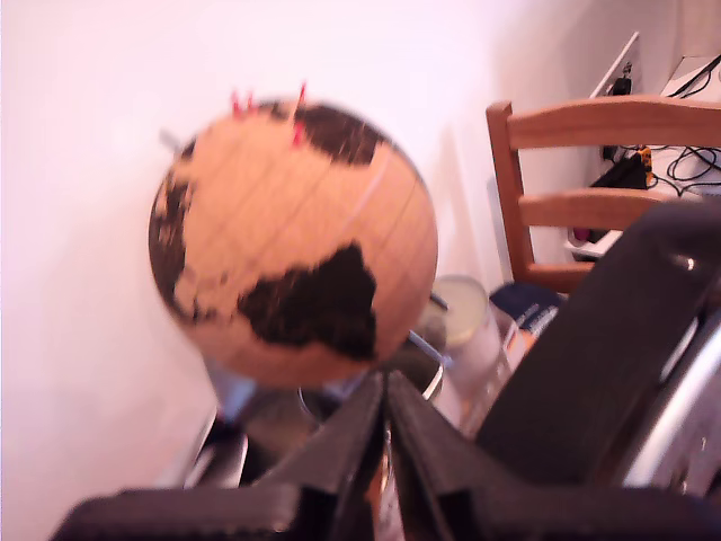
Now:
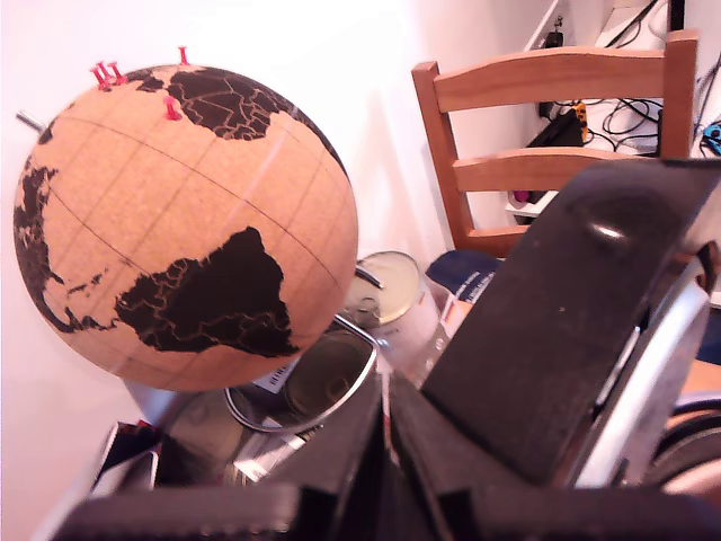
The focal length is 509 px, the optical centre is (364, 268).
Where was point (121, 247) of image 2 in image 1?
[249, 251]
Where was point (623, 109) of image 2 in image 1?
[689, 157]
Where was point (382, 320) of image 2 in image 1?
[448, 340]
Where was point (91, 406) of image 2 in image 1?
[181, 396]
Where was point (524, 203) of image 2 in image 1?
[584, 242]
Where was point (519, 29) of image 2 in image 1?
[588, 75]
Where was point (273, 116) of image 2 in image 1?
[377, 148]
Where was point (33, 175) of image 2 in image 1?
[176, 186]
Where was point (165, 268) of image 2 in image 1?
[282, 272]
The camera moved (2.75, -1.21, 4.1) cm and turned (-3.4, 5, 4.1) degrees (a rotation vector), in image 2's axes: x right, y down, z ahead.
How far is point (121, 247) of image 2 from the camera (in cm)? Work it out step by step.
Match in image 1: (249, 251)
Lens distortion: small
With the camera's turn undone = (249, 251) rotated by (3.4, -5, -4.1) degrees = (199, 230)
Disparity in x = 199 - 121 = 78 px
Pixels from centre = 199 - 364 = -165 px
Depth = (focal length · move right - pixels from centre · move ahead) / disparity = (509 · 2.75 - (-165) · 4.1) / 78 = (1399.75 - (-676.5)) / 78 = 2076.25 / 78 = 26.6 cm
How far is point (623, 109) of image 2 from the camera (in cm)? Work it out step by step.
Match in image 1: (689, 157)
Lens distortion: small
With the camera's turn undone = (689, 157) rotated by (3.4, -5, -4.1) degrees = (625, 110)
Disparity in x = 625 - 623 = 2 px, too small to triangulate
Depth ≈ 146.2 cm
